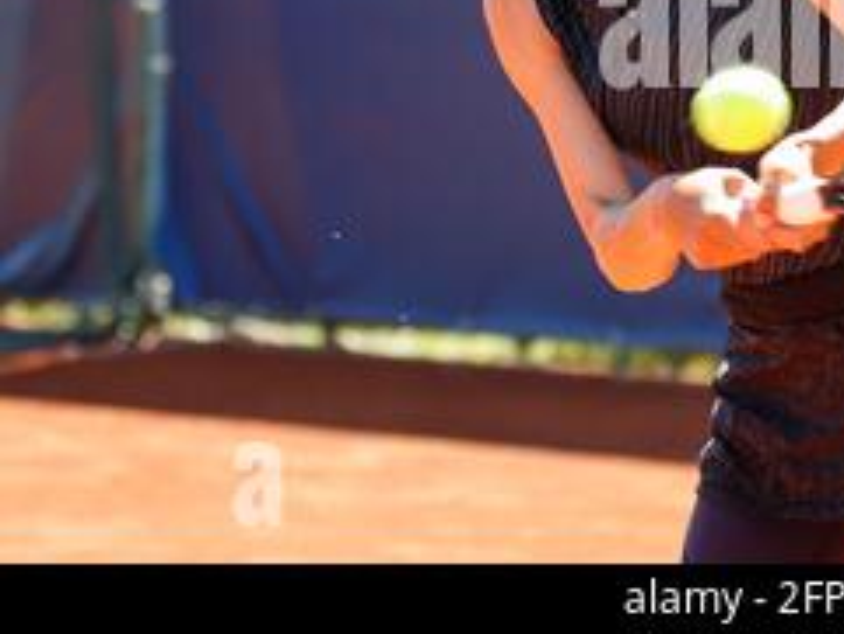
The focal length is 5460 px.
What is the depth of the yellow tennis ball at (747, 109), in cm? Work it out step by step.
Edge pixels: (689, 109), (792, 109)
True size ~ 8.8 cm
Size in pixels = 792 - 689 = 103 px
Depth = focal length * true size / size in pixels = 5460 * 8.8 / 103 = 466.5 cm
